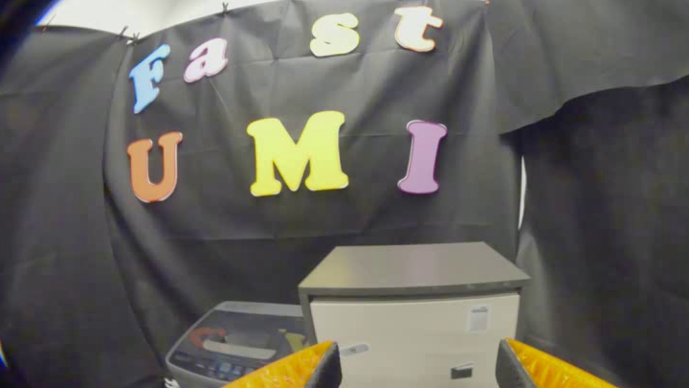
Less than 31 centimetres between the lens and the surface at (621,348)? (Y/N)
N

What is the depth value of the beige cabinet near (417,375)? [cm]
45.1

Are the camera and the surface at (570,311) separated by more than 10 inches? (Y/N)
Y

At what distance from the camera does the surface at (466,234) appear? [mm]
1015

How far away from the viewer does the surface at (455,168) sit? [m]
1.036

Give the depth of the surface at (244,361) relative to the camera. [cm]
62.9

